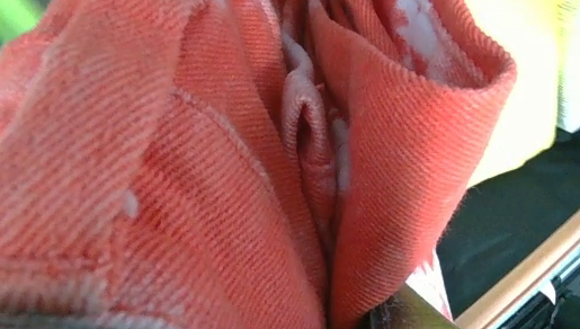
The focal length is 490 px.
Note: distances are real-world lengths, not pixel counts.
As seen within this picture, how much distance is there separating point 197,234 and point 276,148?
2.8 cm

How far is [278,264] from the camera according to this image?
0.244 ft

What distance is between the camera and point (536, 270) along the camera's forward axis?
1.171 feet

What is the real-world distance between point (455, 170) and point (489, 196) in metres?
0.354

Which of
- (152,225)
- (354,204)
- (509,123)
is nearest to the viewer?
(152,225)

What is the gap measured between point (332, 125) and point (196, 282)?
4.7cm

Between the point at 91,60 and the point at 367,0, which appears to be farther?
the point at 367,0

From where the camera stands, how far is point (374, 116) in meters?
0.081

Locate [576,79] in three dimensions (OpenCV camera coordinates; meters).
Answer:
(0.258, -0.078, 0.413)

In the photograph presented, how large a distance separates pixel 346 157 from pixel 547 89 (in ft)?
1.272

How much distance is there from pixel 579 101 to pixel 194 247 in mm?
467

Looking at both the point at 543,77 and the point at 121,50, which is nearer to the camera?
the point at 121,50

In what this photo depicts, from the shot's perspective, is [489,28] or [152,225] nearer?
[152,225]

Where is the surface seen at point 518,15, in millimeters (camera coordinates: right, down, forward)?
(181, -118, 370)

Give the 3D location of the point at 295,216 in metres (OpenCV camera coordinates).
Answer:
(0.001, 0.010, 0.090)

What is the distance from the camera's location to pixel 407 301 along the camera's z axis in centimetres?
8.9

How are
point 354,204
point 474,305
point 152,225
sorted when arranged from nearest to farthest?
point 152,225 → point 354,204 → point 474,305

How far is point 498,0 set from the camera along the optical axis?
35.8 cm

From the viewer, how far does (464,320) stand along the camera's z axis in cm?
33.3

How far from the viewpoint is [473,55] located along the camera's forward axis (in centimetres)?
8.2

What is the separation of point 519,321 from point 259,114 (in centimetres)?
59.1

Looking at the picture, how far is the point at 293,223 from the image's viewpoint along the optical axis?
8.9cm

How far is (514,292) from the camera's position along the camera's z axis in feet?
1.135
